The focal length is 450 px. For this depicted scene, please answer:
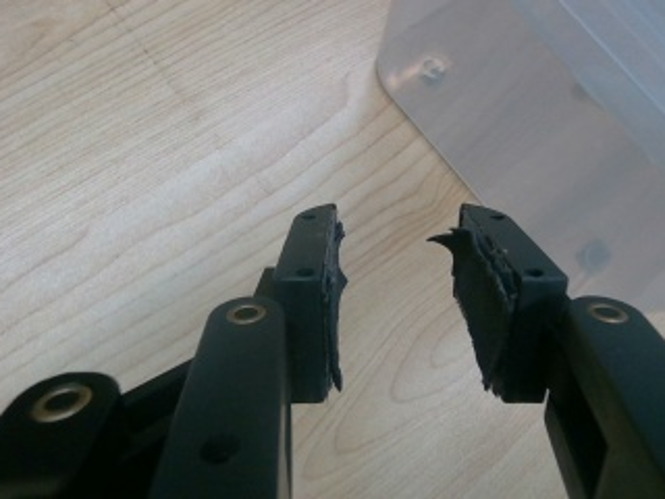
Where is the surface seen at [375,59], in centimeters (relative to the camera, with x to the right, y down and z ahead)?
(2.1, -9.4, 22.1)

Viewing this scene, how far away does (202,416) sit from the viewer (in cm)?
5.7

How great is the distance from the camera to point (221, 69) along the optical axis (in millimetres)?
212

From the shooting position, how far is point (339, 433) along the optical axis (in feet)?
0.577

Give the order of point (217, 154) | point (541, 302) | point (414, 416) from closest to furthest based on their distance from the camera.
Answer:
point (541, 302) → point (414, 416) → point (217, 154)

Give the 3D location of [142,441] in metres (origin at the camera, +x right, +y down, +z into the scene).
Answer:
(-0.026, 0.027, 0.065)

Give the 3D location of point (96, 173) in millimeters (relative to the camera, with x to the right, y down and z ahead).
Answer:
(-98, -32, 195)

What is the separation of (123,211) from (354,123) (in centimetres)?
10.7

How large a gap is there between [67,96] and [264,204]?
0.319 ft

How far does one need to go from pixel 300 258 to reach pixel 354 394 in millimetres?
108

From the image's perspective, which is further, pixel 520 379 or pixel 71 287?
pixel 71 287

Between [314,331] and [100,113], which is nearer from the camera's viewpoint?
[314,331]

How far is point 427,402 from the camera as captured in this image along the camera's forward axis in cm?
18.2

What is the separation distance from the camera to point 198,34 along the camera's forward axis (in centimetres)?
21.6

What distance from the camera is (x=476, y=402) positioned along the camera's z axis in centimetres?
18.3

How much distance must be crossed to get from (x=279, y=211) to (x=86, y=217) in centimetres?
7.7

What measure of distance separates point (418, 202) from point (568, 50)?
0.314ft

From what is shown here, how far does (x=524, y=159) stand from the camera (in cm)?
16.6

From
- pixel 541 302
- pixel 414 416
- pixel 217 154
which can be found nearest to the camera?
pixel 541 302

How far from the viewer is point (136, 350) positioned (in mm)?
178

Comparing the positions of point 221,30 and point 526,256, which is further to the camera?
point 221,30

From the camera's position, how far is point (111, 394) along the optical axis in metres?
0.063

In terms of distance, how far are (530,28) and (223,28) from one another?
15.0 cm
